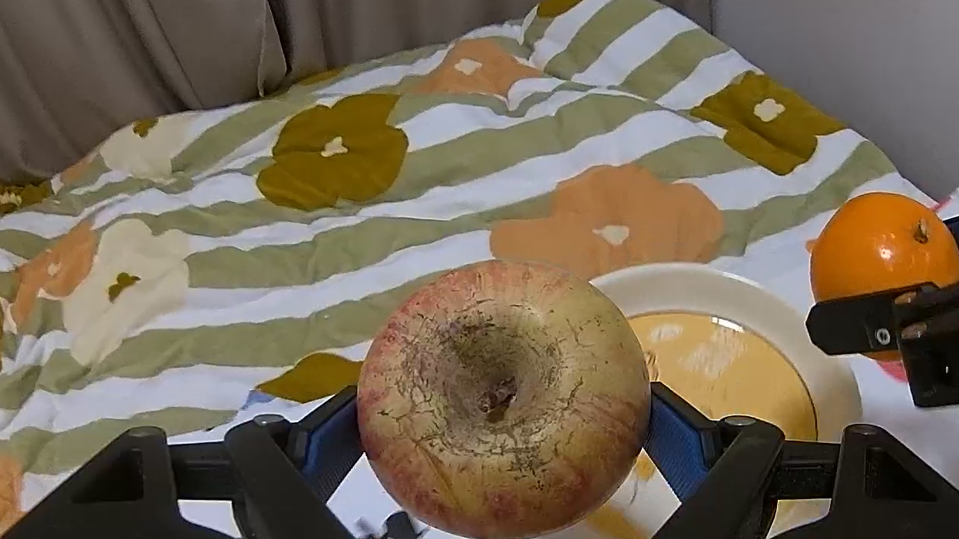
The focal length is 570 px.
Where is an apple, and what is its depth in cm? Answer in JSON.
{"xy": [504, 401], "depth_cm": 11.8}
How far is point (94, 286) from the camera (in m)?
0.736
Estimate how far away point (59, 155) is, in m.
1.089
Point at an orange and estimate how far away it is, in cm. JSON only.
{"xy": [885, 255], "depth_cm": 15.3}
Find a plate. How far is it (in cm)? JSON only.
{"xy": [839, 402], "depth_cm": 27.4}
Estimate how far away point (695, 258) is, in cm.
65.0
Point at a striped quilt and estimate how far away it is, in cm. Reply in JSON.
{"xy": [329, 223], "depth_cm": 78.6}
